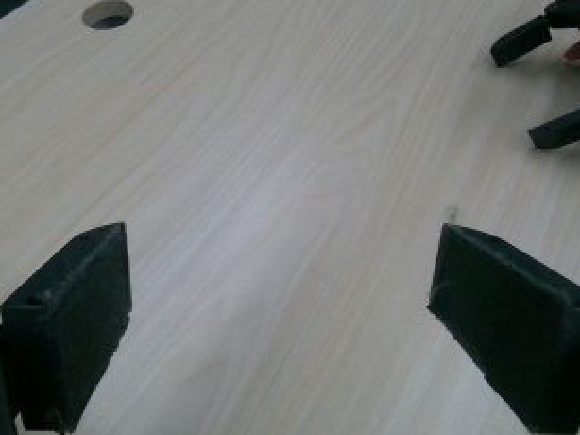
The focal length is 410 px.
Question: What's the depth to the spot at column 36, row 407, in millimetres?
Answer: 63

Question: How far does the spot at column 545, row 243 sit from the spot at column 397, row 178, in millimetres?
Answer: 100

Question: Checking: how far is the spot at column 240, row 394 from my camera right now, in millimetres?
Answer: 217

